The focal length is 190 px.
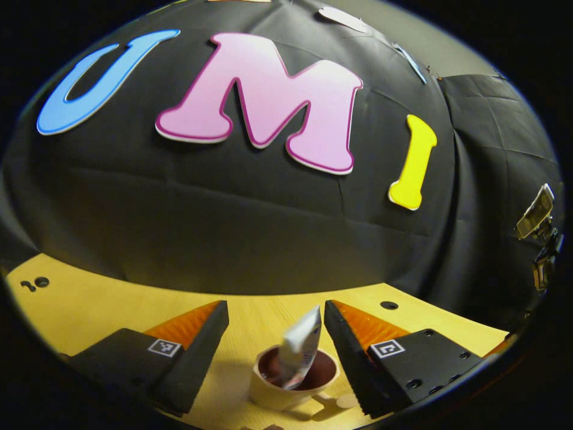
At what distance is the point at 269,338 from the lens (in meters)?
0.250

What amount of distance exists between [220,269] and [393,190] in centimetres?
43.5

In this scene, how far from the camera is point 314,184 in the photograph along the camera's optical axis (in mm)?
341

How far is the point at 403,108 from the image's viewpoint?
1.230ft

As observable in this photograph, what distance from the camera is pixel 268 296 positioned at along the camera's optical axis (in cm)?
39.3

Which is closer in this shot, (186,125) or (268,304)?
(186,125)

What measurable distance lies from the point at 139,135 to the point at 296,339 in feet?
1.144

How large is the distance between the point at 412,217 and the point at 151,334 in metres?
0.610

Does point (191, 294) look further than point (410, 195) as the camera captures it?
No

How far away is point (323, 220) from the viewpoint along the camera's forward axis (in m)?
0.374

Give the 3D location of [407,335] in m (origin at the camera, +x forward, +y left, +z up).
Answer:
(0.066, -0.066, -0.071)

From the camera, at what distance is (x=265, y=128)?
277 millimetres

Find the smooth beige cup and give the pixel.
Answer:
(291,389)

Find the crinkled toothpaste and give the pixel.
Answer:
(299,349)

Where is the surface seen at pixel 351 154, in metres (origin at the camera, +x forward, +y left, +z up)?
(0.348, -0.129, 0.136)

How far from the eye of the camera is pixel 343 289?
18.64 inches

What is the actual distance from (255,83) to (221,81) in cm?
5.8

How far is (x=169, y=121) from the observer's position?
218 millimetres
